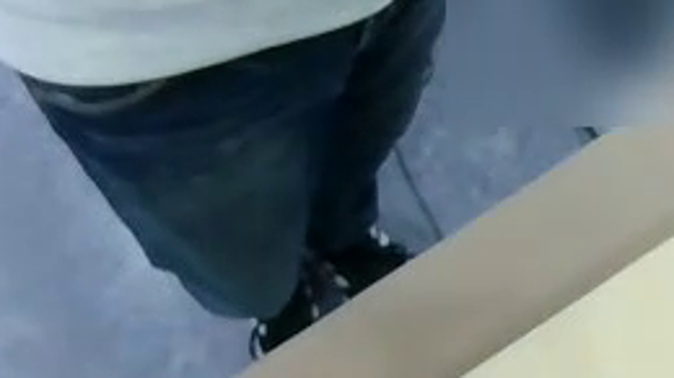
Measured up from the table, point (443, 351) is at 0.0 cm.
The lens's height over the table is 38.4 cm.
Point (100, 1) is 1.6 cm above the table.
